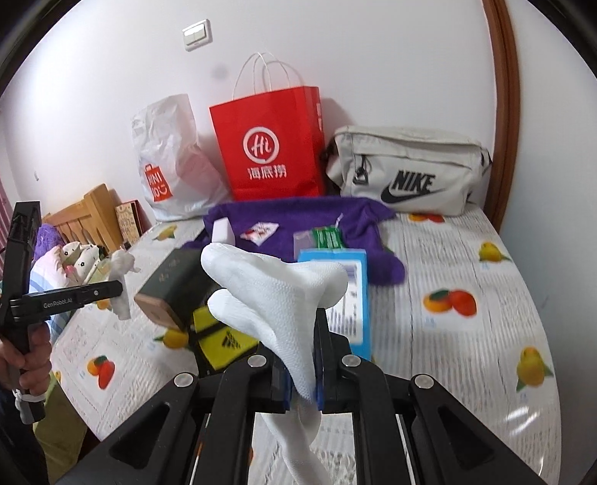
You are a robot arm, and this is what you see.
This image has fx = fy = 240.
How far away does the surface at (210,177) sit from the point where this was shot? Measure in mm. Reply in plain English.
Answer: Along the camera's viewing axis, the surface at (210,177) is 558 millimetres out.
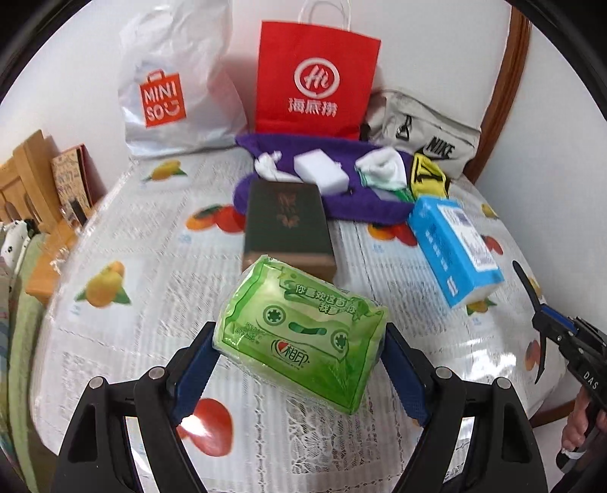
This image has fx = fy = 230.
How far away does the surface at (261,382) sit from the point where this was shot? Measure in mm. Reply in plain English.
Answer: Along the camera's viewing axis, the surface at (261,382) is 180 millimetres out.
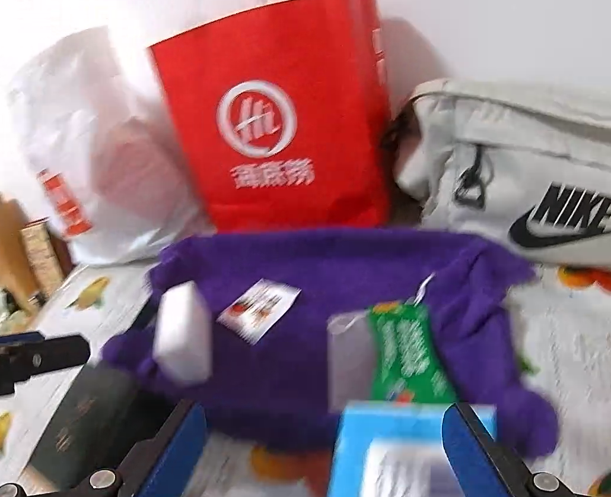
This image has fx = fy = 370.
How far away does the surface at (71,70) sit from the point where this was shot? Measure in mm. Reply in plain English.
Answer: Along the camera's viewing axis, the surface at (71,70) is 321 millimetres out.
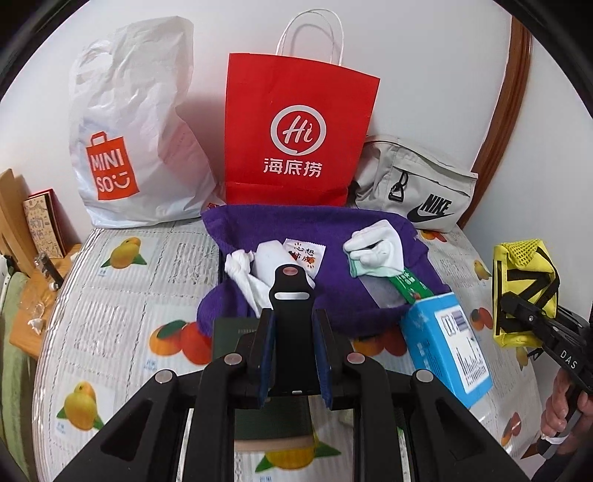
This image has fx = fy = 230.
How far away does the surface at (422,363) sit from the point where this was shot? Measure in mm. Reply in plain English.
Answer: Along the camera's viewing axis, the surface at (422,363) is 231 millimetres out.
